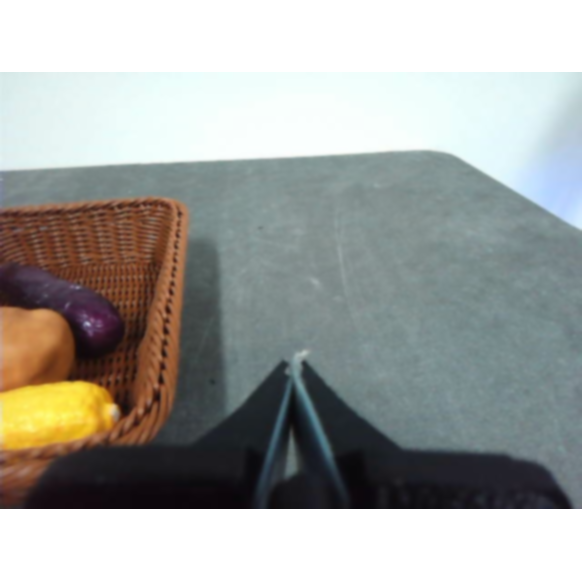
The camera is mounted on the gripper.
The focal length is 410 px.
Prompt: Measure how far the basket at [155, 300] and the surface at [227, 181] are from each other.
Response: About 39.4 cm apart.

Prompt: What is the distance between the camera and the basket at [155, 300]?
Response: I'd estimate 26.8 cm.

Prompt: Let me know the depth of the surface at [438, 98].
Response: Estimated at 71.1 cm.

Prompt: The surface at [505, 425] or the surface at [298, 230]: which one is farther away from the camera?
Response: The surface at [298, 230] is the more distant one.

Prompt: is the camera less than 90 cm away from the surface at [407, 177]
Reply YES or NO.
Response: YES

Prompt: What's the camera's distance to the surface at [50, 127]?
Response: Around 63.3 cm.

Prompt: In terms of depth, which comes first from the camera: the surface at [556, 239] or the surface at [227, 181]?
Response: Looks like the surface at [556, 239].

